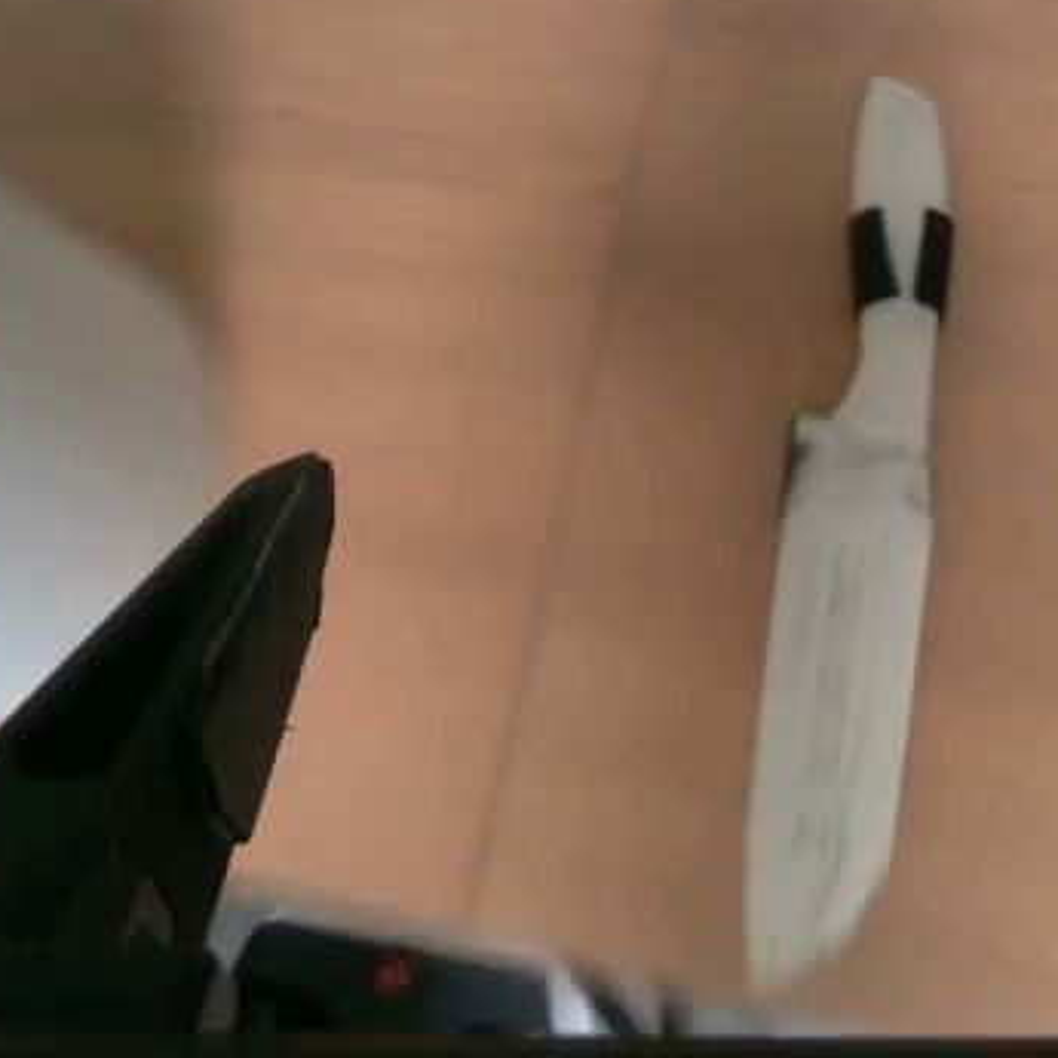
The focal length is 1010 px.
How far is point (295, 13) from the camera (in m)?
0.396
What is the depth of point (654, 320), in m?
0.344
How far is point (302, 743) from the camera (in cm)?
31.8
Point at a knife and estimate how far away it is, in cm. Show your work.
Position in the image: (860, 568)
Opposite edges: (805, 969), (908, 86)
Span in the image = sqrt((908 - 805)^2 + (969 - 86)^2) = 889 px
True span ≈ 28.8 cm
Distance from the camera = focal length * true span / span in the image = 1010 * 28.8 / 889 = 32.7 cm
